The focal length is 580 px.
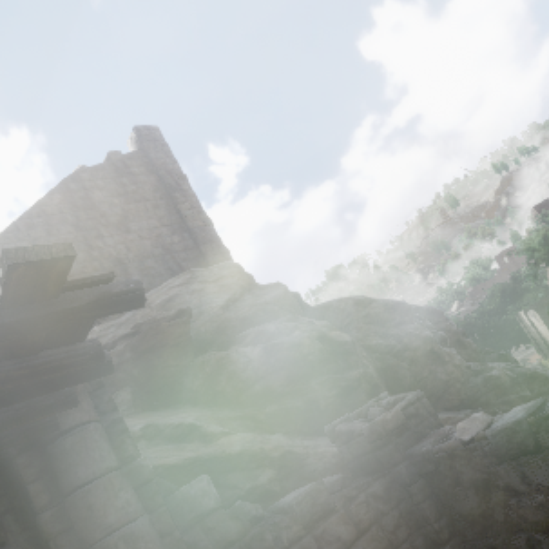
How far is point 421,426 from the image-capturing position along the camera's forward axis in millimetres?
9411

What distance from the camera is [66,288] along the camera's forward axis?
404cm

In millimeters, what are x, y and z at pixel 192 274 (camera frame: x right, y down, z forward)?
(-2745, 34, 20220)

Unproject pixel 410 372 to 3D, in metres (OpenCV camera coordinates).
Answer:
(4.03, 2.90, 16.74)

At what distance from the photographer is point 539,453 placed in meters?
7.16

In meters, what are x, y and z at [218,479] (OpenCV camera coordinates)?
(-1.03, 3.89, 10.98)

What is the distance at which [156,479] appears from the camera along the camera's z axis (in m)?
7.51

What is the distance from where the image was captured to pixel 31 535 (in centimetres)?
664

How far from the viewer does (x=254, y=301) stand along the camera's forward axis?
60.1 feet

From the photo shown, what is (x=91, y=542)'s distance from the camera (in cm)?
648

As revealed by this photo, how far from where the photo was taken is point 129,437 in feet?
24.2

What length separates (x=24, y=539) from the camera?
6589mm

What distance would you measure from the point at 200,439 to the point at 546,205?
3848 centimetres

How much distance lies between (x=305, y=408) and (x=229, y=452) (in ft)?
10.6

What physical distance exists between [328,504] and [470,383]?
1254 centimetres

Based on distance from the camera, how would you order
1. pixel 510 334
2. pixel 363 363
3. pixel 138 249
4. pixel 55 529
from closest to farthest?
pixel 55 529 → pixel 363 363 → pixel 138 249 → pixel 510 334

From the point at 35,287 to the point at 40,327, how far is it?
353mm

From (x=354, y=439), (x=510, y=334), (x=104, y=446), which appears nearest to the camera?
(x=104, y=446)

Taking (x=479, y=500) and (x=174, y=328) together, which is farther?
(x=174, y=328)

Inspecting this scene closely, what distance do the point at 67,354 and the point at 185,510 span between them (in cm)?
355

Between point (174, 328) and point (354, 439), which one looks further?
point (174, 328)

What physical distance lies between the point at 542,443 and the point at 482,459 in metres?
1.05
